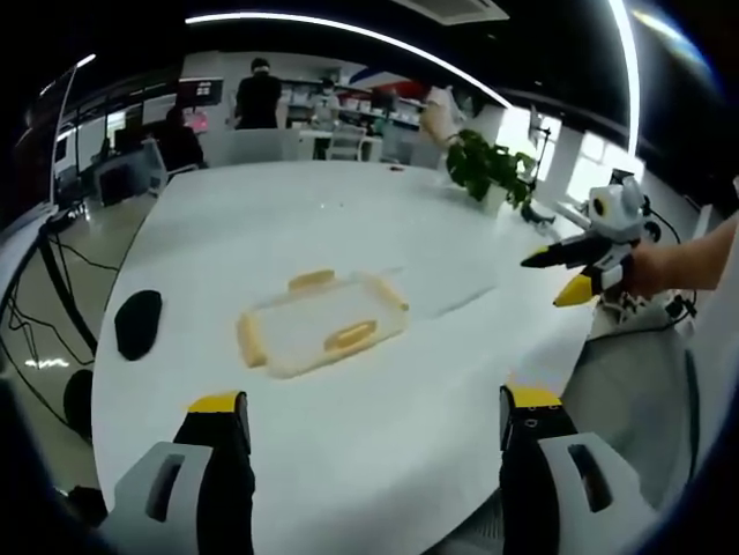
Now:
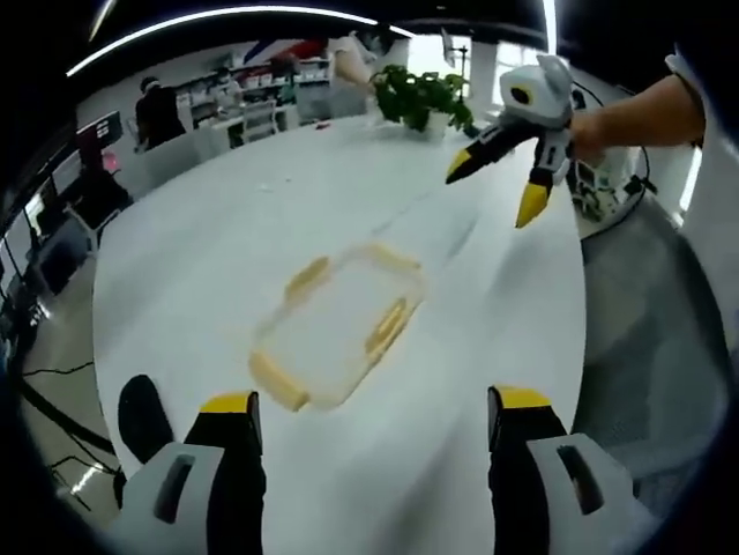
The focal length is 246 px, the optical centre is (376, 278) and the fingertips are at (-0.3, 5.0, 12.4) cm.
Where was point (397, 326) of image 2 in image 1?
[362, 343]
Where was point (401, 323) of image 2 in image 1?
[367, 342]
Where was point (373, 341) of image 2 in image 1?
[332, 343]
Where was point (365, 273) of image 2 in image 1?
[358, 295]
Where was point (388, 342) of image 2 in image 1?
[349, 352]
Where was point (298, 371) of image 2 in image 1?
[269, 343]
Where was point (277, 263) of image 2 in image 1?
[296, 263]
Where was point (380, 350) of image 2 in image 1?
[338, 354]
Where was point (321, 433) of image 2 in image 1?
[260, 390]
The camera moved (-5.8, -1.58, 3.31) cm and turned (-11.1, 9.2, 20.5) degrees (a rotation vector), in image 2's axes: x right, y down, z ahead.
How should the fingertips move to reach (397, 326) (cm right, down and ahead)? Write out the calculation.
Match in image 1: (362, 343)
Lens distortion: small
With the camera's turn undone = (362, 343) rotated by (11.1, -9.2, -20.5) degrees = (339, 303)
Parallax in x = 339 - 397 = -58 px
Pixels from centre = 339 - 376 = -37 px
Depth = (focal length * move right - pixels from centre * move ahead) / parallax = (246 * (-5.8) - (-37) * 3.31) / (-58) = (-1426.8 - (-122.47)) / (-58) = -1304.33 / (-58) = 22.5 cm
Right of the camera = (x - centre x) * depth / focal length = (397 - 376) * 22.5 / 246 = 1.9 cm
Down from the camera = (y - centre y) * depth / focal length = (326 - 278) * 22.5 / 246 = 4.4 cm
Offset = (right, down, depth) - fingertips = (1.9, 4.4, 22.5) - (-0.3, 5.0, 12.4) = (2.2, -0.6, 10.1) cm
If I closed now, would that point be between the fingertips? no
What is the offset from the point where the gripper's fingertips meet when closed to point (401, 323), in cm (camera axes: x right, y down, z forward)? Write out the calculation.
Match in image 1: (367, 342)
Lens distortion: small
With the camera's turn undone = (367, 342) rotated by (11.1, -9.2, -20.5) degrees = (343, 300)
Parallax in x = 343 - 401 = -58 px
Pixels from centre = 343 - 376 = -33 px
Depth = (focal length * move right - pixels from centre * move ahead) / parallax = (246 * (-5.8) - (-33) * 3.31) / (-58) = (-1426.8 - (-109.23)) / (-58) = -1317.57 / (-58) = 22.7 cm
Right of the camera = (x - centre x) * depth / focal length = (401 - 376) * 22.7 / 246 = 2.3 cm
Down from the camera = (y - centre y) * depth / focal length = (323 - 278) * 22.7 / 246 = 4.2 cm
Offset = (right, down, depth) - fingertips = (2.3, 4.2, 22.7) - (-0.3, 5.0, 12.4) = (2.6, -0.8, 10.3) cm
If I closed now, would that point be between the fingertips? no
